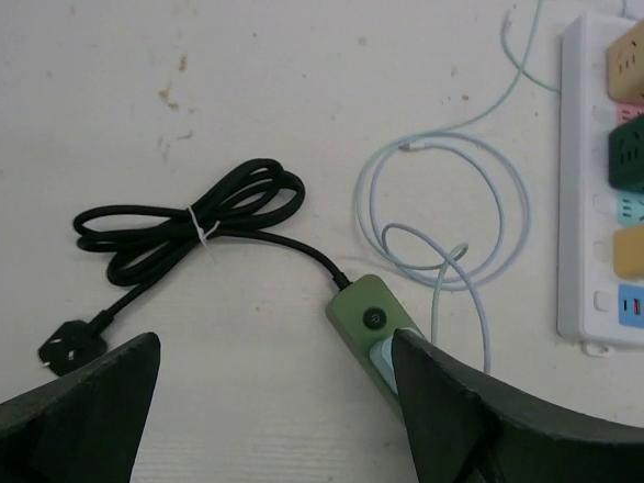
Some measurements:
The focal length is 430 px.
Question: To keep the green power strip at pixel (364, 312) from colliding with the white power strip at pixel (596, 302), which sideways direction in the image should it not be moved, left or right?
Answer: Right.

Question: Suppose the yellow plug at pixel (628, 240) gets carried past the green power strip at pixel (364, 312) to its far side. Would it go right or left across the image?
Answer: Left.

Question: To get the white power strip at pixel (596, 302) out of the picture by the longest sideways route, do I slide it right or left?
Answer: Left.

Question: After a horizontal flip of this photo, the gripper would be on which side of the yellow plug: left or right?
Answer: Right.

